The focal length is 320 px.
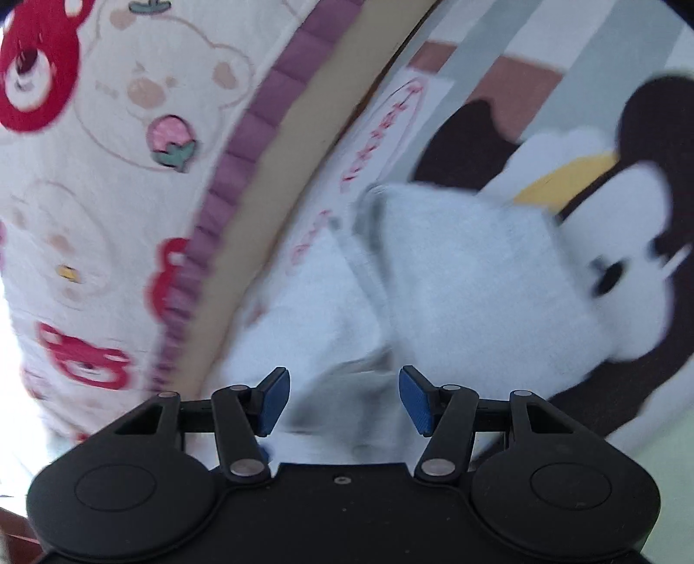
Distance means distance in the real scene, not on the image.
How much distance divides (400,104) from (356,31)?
0.120 m

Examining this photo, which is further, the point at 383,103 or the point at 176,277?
the point at 176,277

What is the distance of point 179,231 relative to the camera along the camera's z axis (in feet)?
1.312

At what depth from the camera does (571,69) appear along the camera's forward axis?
11.8cm

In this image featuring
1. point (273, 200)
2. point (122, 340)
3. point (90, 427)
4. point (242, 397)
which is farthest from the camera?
point (90, 427)

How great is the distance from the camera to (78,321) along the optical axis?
44.8 cm

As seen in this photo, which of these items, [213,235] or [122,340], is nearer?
[213,235]

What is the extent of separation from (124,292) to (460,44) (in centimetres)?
56.3

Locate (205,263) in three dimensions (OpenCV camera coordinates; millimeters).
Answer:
(-205, -55, 451)

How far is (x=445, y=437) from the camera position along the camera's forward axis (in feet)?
0.219

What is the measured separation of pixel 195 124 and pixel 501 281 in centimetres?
35.6

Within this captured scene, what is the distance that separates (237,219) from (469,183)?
1.074 feet

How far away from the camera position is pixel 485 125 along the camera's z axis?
17.6 cm

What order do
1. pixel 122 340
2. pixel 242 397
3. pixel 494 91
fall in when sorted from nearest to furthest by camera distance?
1. pixel 242 397
2. pixel 494 91
3. pixel 122 340

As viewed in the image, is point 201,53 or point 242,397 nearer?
point 242,397

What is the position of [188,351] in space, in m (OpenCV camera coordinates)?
(-0.302, 0.101, 0.575)

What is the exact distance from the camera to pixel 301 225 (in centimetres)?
39.9

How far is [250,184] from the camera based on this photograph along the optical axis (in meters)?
0.386

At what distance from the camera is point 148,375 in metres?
0.591

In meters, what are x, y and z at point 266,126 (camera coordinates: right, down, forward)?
(-0.089, -0.204, 0.332)

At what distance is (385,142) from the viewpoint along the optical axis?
27.6cm

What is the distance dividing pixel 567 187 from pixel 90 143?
0.476m
